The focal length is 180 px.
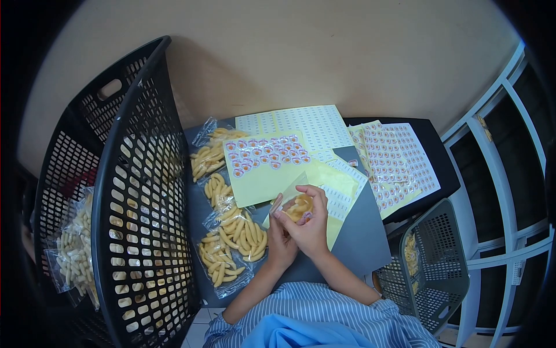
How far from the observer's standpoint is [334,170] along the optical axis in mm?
450

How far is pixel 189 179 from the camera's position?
409 millimetres

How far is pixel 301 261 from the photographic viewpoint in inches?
14.29

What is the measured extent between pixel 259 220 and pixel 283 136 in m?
0.226

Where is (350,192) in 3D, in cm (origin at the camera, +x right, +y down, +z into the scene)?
(15.6, 2.4, 42.5)

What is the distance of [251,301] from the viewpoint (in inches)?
11.10

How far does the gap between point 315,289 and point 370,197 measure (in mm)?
267

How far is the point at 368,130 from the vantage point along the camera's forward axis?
0.596 meters

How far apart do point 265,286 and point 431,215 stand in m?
0.904

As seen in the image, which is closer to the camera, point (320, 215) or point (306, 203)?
point (320, 215)

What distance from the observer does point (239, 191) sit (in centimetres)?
37.8

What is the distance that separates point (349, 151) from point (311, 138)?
11.5 cm

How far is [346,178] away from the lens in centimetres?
44.1

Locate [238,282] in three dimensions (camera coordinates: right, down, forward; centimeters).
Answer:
(-10.7, 21.6, 33.4)

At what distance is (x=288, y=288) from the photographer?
311 mm

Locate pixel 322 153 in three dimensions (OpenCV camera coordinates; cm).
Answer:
(9.2, -7.8, 46.4)

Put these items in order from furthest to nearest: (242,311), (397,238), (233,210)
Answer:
(397,238), (233,210), (242,311)

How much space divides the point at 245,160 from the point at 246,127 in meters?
0.130

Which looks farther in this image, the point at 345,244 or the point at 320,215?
the point at 345,244

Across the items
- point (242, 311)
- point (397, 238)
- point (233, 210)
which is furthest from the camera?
point (397, 238)

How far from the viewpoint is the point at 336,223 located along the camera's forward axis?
1.311 ft

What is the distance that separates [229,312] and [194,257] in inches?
5.63

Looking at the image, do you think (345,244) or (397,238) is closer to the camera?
(345,244)
